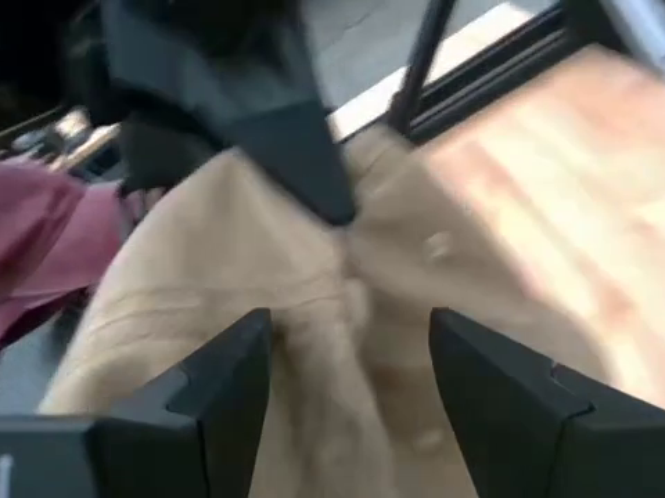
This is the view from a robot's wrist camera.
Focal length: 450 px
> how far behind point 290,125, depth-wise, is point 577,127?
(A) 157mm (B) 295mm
B
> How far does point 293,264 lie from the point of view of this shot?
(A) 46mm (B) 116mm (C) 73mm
B
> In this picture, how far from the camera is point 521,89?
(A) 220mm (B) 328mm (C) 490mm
C
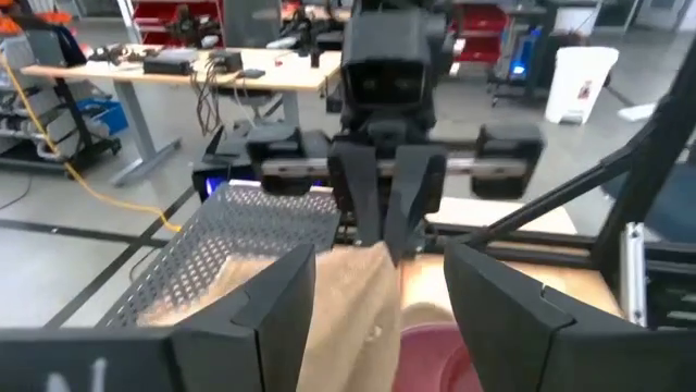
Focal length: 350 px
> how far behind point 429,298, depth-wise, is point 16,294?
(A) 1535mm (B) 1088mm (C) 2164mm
B
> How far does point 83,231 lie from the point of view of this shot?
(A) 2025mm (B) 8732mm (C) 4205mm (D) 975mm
A
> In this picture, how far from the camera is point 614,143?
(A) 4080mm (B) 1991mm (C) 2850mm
C
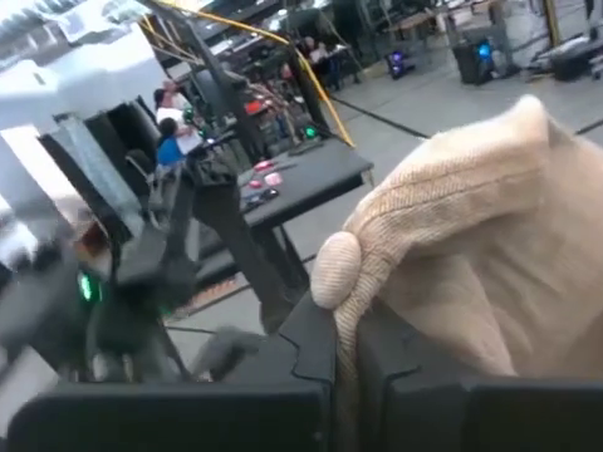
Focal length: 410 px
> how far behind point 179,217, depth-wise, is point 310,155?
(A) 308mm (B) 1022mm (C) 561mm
B
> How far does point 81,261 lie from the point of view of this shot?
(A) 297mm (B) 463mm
A
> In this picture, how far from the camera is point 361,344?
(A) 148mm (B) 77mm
B
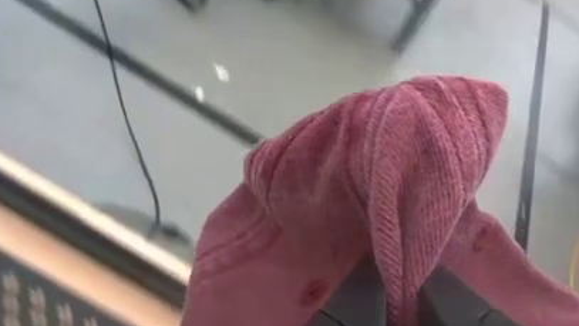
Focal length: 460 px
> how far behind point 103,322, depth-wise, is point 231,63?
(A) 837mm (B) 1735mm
B
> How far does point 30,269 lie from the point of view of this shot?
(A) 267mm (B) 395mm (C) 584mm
A
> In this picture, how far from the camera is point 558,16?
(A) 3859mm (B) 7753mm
A
